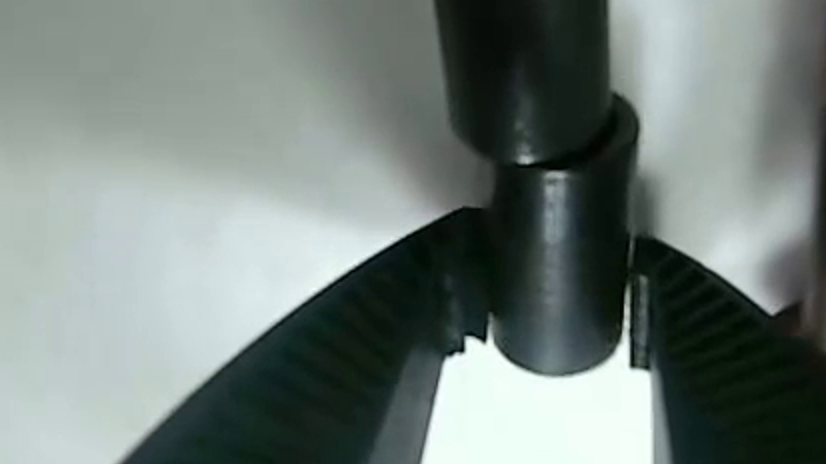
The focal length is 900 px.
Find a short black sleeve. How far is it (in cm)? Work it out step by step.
Position in the image: (565, 235)
Edges: (491, 229), (629, 240)
Apparent size = √((629 − 491)² + (240 − 229)²) = 138 px
True size ≈ 1.8 cm
Depth = focal length × true size / apparent size = 900 × 1.8 / 138 = 11.7 cm
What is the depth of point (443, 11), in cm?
10.1
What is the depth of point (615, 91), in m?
0.126
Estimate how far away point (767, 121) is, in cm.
12.6
